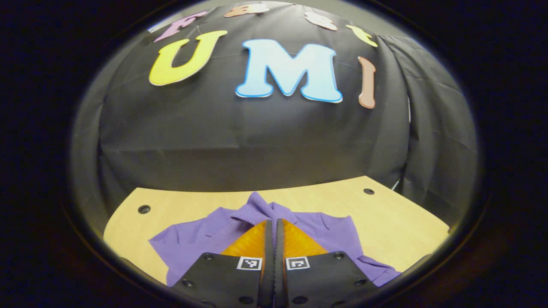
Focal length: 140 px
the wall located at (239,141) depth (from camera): 44.3 centimeters
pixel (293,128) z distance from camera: 45.9 centimeters
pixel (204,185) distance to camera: 47.4 centimeters
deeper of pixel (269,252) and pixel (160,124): Pixel (160,124)
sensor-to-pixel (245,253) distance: 7.4 centimeters
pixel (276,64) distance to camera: 36.8 centimeters
